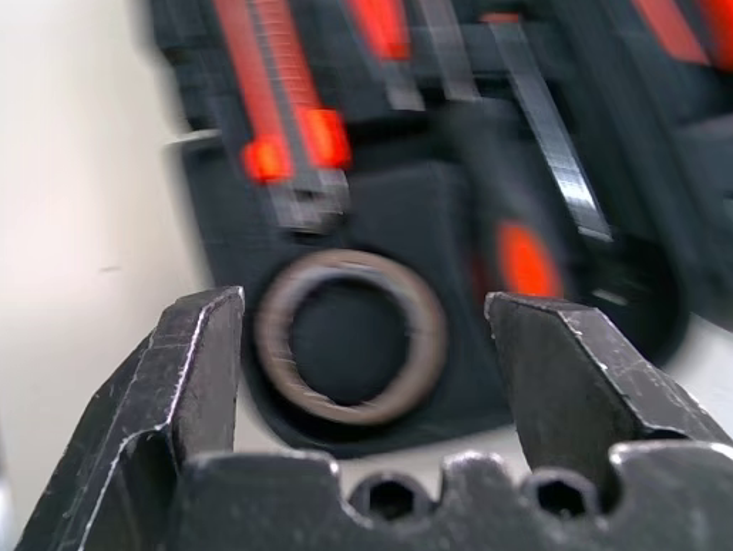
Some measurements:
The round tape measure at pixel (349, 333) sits 16.4cm from the camera.
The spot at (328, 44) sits 19.0cm from the camera.
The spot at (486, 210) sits 17.7cm from the camera.
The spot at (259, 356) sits 15.9cm from the camera.
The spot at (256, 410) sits 15.7cm from the camera.
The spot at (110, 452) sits 5.9cm from the camera.
